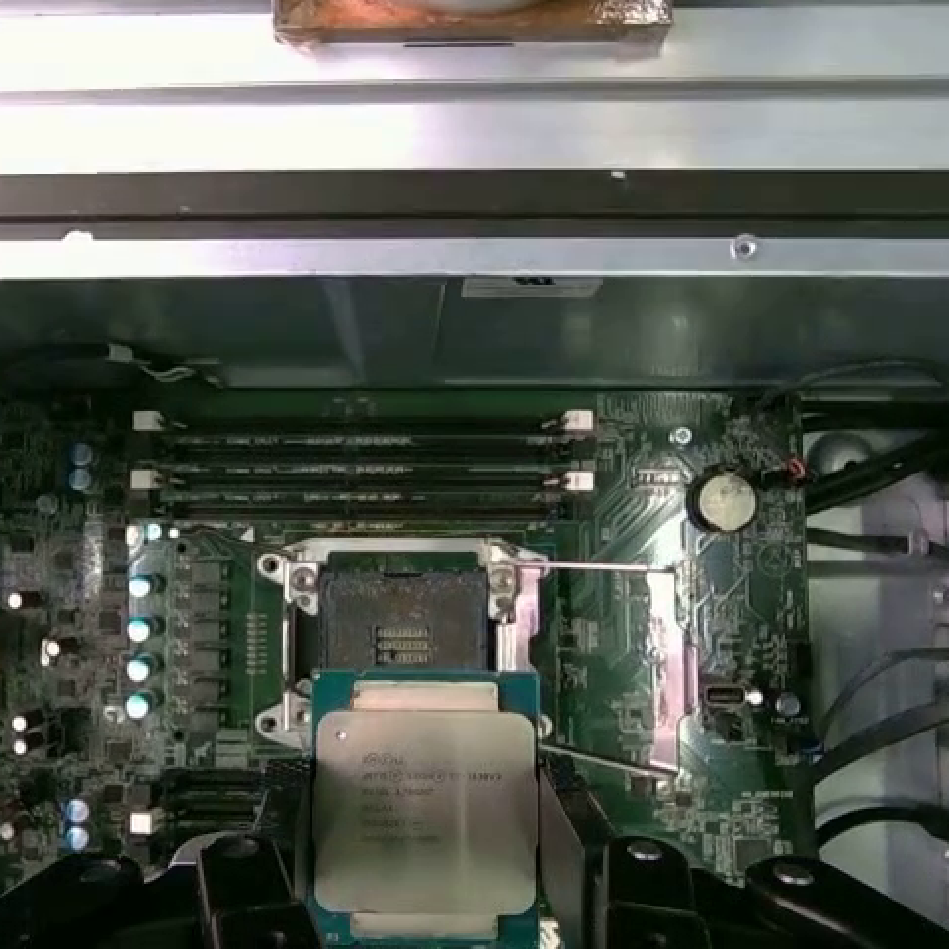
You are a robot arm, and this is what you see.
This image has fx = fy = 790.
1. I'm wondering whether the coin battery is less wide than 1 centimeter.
No.
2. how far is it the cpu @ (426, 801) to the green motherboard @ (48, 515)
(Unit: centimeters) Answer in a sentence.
The distance from the cpu to the green motherboard is 19.1 centimeters.
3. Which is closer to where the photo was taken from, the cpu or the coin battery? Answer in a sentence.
Checking the cpu against the coin battery, the one with less depth is the cpu.
